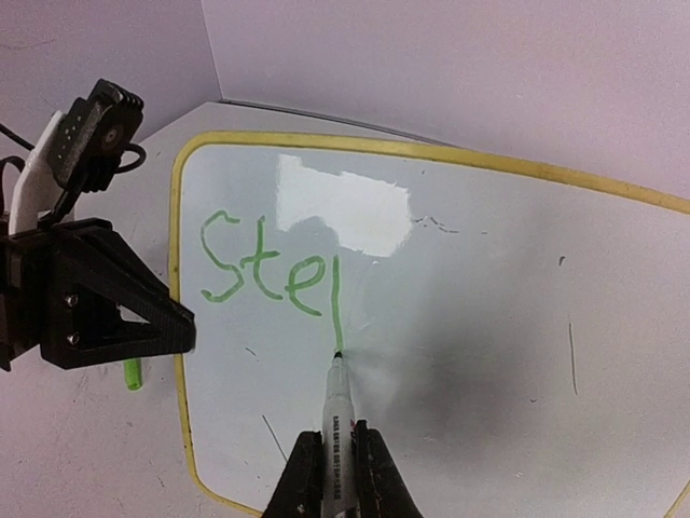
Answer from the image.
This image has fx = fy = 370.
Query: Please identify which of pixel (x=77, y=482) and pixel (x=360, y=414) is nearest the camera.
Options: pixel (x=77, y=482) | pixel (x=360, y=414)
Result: pixel (x=360, y=414)
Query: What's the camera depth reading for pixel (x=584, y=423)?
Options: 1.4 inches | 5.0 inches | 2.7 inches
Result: 5.0 inches
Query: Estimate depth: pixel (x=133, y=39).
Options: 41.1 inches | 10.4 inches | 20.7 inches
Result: 20.7 inches
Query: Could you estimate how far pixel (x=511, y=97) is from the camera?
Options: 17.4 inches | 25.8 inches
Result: 17.4 inches
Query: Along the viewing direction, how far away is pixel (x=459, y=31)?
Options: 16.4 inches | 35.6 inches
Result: 16.4 inches
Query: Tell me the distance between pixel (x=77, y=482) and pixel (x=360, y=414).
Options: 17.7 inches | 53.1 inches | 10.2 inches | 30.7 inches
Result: 10.2 inches
